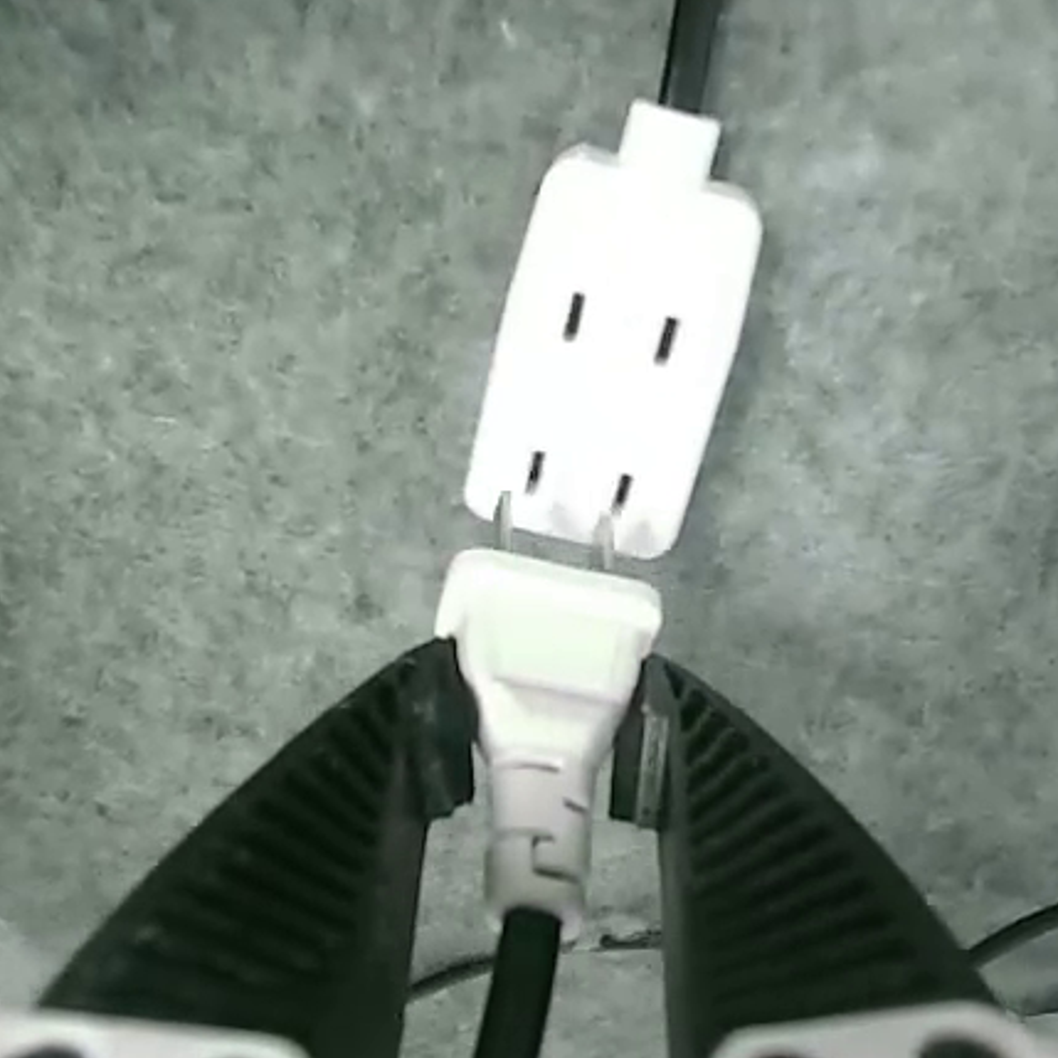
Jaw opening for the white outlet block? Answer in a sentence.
It measures about 2.9 cm.
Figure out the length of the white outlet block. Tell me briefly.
Looks like 5.4 cm.
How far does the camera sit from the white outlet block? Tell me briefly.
Looks like 13.8 cm.
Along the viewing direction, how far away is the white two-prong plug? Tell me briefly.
12.8 cm from the camera.
